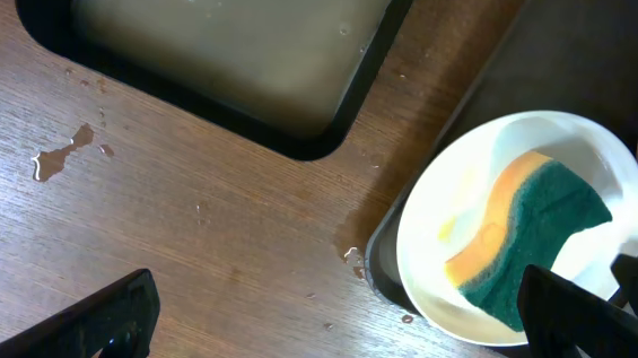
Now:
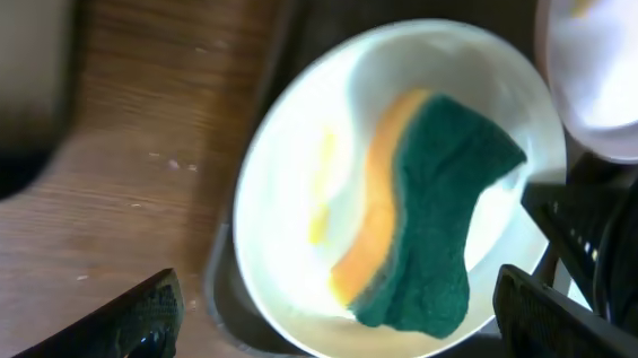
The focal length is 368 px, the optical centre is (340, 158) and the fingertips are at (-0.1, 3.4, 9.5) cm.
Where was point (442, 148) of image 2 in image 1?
[550, 196]
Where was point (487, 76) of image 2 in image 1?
[594, 154]
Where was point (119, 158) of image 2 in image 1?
[341, 150]
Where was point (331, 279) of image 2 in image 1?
[446, 267]
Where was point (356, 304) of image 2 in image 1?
[464, 287]
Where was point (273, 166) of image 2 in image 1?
[435, 181]
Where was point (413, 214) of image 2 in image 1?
[519, 236]
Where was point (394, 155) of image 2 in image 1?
[516, 193]
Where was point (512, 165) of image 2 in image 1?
[599, 221]
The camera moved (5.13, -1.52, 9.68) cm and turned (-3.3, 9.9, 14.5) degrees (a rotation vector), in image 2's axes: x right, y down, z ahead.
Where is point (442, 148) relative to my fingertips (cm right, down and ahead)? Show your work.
Same point in image 1: (550, 196)
Lens distortion: small, but there's too little parallax to triangulate reliably
Estimated depth ~ 16.9 cm
Right of the camera = (x - centre x) * depth / focal length = (442 - 340) * 16.9 / 368 = 4.7 cm
Down from the camera = (y - centre y) * depth / focal length = (148 - 158) * 16.9 / 368 = -0.5 cm
Offset = (right, down, depth) - fingertips = (4.7, -0.5, 16.9) - (-0.1, 3.4, 9.5) = (4.8, -3.9, 7.4) cm
Between the fingers? no
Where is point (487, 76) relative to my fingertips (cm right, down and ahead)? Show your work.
Same point in image 1: (594, 154)
Lens distortion: small, but there's too little parallax to triangulate reliably
Estimated depth ~ 20.5 cm
Right of the camera = (x - centre x) * depth / focal length = (487 - 340) * 20.5 / 368 = 8.2 cm
Down from the camera = (y - centre y) * depth / focal length = (76 - 158) * 20.5 / 368 = -4.6 cm
Offset = (right, down, depth) - fingertips = (8.2, -4.6, 20.5) - (-0.1, 3.4, 9.5) = (8.3, -8.0, 11.0) cm
Between the fingers? no
